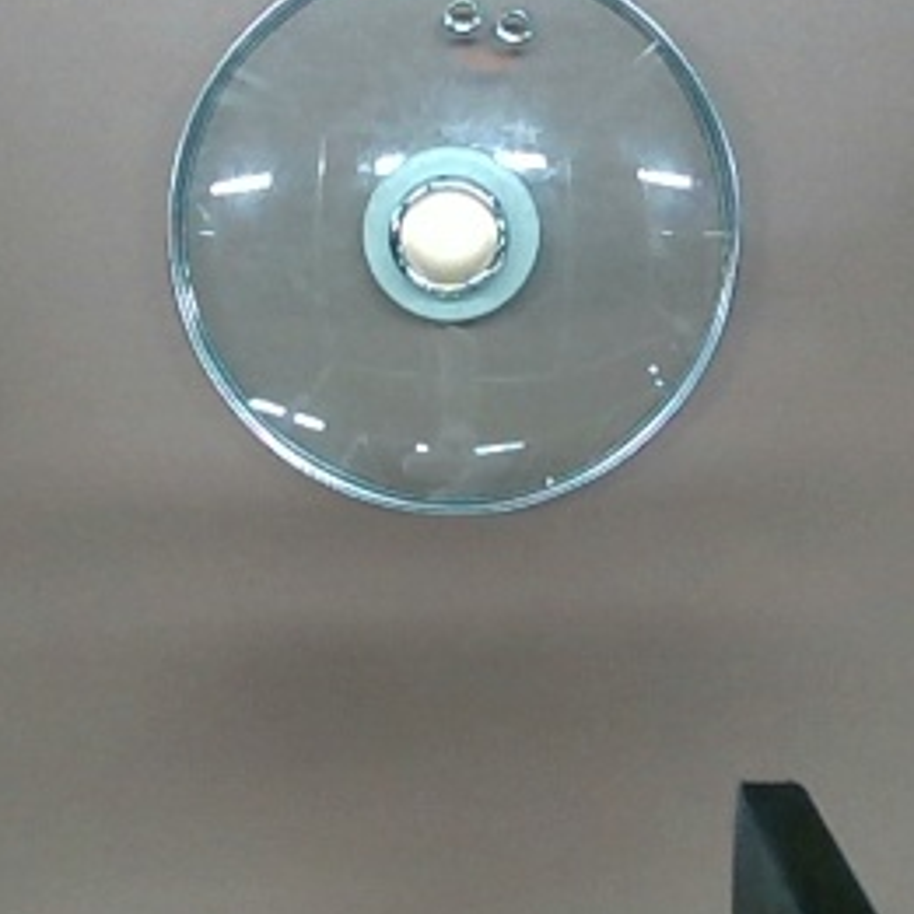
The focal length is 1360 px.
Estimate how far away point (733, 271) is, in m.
0.569
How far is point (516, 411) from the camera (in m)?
0.580
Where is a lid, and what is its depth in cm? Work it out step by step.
Position in the image: (457, 190)
Edges: (173, 227), (737, 227)
Apparent span = 737 - 173 = 564 px
Actual span: about 23.7 cm
Depth = focal length * actual span / apparent span = 1360 * 23.7 / 564 = 57.1 cm
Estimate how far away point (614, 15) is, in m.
0.563
